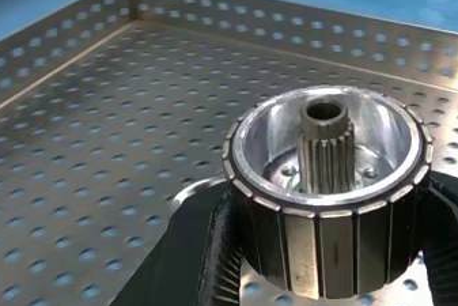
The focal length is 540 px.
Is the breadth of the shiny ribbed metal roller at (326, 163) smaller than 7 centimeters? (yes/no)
yes

